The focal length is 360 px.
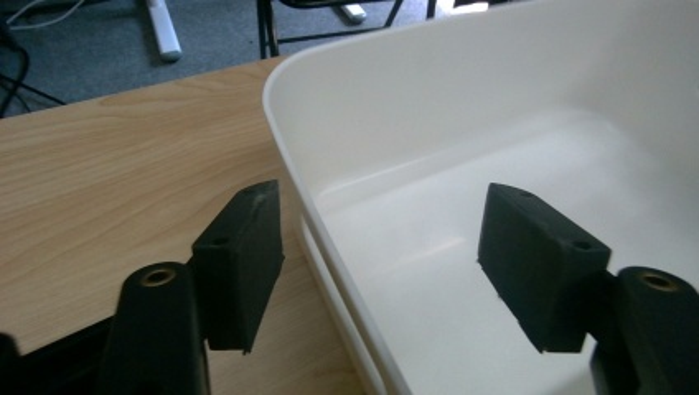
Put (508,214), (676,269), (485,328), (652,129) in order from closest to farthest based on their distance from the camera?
(508,214) → (485,328) → (676,269) → (652,129)

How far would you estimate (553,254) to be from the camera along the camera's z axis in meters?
0.07

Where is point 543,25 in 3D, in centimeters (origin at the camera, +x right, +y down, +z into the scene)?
(11.7, -10.5, 21.5)

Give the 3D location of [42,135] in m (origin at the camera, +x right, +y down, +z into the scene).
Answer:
(-0.215, -0.043, 0.248)

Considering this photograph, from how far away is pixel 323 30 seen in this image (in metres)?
1.44

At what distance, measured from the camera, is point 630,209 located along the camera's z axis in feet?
0.77

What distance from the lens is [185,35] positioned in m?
1.39

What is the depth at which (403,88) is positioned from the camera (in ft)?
0.65

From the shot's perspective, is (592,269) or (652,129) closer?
(592,269)

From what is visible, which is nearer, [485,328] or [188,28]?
[485,328]

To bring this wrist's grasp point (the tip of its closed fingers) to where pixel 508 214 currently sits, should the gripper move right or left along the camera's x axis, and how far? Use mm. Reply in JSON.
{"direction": "right", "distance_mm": 31}

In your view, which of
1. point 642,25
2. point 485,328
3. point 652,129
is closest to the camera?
point 485,328

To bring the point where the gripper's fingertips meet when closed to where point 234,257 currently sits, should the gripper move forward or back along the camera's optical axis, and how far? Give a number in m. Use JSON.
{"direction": "back", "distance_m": 0.041}

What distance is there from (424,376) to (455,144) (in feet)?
0.51

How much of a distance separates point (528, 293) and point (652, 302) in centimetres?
2.4

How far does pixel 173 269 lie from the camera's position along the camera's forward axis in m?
0.07

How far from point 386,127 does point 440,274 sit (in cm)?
9.1

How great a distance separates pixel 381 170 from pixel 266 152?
0.266 feet

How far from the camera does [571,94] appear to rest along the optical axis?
276mm

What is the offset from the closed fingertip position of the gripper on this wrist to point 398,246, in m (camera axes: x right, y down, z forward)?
(0.019, 0.021, 0.097)

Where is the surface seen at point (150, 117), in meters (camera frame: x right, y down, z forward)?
(-0.147, -0.059, 0.263)

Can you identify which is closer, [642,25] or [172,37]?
[642,25]

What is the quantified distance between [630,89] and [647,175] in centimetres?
6.4

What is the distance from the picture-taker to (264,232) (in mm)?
90

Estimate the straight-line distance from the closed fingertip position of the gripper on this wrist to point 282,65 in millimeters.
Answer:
83

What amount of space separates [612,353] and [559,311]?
11 mm

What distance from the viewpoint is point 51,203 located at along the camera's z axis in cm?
21.6
